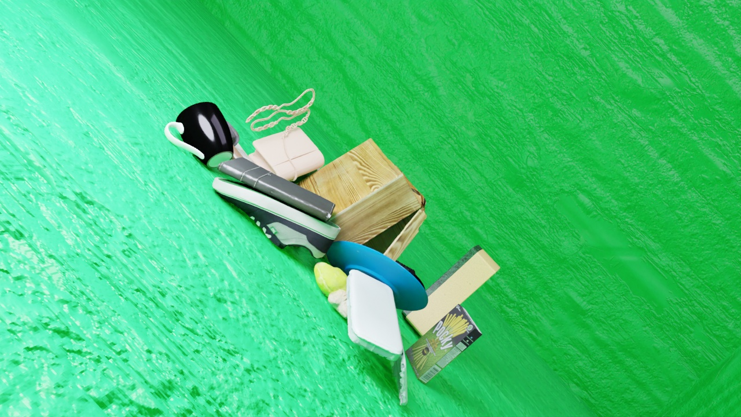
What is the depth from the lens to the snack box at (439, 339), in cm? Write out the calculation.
Edges: (413, 369), (471, 318)
Physical size across the view ≈ 15.1 cm
Apparent size = √((471 - 413)² + (369 - 318)²) = 77 px
Focal length ≈ 530 px
Depth = focal length × physical size / apparent size = 530 × 15.1 / 77 = 103.9 cm
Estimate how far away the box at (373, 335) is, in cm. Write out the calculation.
Edges: (377, 280), (400, 405)
Physical size across the view ≈ 21.4 cm
Apparent size = √((400 - 377)² + (405 - 280)²) = 127 px
Depth = focal length × physical size / apparent size = 530 × 21.4 / 127 = 89.3 cm
